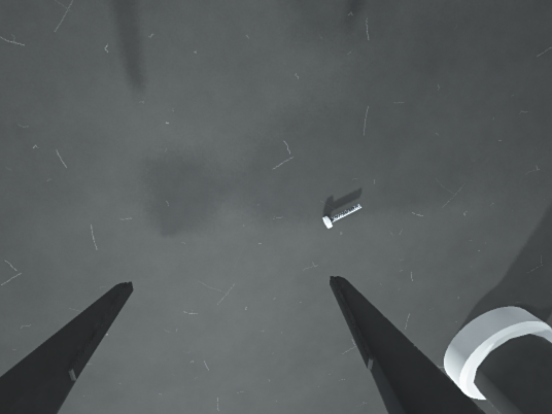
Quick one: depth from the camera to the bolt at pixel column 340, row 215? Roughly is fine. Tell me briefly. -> Estimated at 169 millimeters.
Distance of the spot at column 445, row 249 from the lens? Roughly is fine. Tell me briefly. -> Roughly 206 millimeters from the viewpoint.
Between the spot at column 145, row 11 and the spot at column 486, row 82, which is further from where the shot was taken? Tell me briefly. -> Probably the spot at column 486, row 82.
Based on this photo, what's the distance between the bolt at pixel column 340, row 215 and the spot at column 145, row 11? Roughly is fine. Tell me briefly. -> Straight line: 144 millimeters.
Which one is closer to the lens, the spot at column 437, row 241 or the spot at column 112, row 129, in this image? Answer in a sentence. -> The spot at column 112, row 129 is closer to the camera.
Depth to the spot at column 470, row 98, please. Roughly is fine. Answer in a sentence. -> It's roughly 166 millimeters from the lens.
